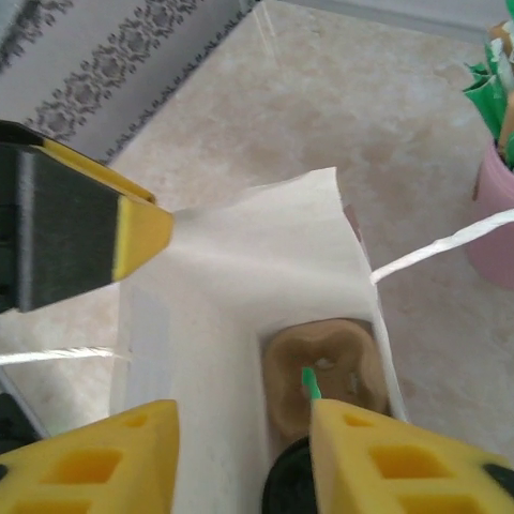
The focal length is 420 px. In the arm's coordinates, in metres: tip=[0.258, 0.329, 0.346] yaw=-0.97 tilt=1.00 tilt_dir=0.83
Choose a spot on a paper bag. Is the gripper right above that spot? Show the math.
Paper bag: at (258, 265)
Where the gripper would land: (369, 475)
Offset right in the picture: about -0.036 m
Offset up in the picture: about 0.112 m
Picture right, in the arm's axes = (cos(yaw), sin(yaw)) = (cos(-0.97), sin(-0.97)) = (0.565, -0.825)
Picture up, in the arm's axes = (-sin(yaw), cos(yaw)) = (0.825, 0.565)
Move = offset right * picture right + offset up * picture up = -0.036 * (0.565, -0.825) + 0.112 * (0.825, 0.565) = (0.072, 0.093) m
Goal = tip + move = (0.258, 0.329) + (0.072, 0.093) = (0.330, 0.422) m
Distance to move = sqrt(0.072^2 + 0.093^2) = 0.118 m
Lined up (within 0.02 m)? 0.118 >= 0.02, so no
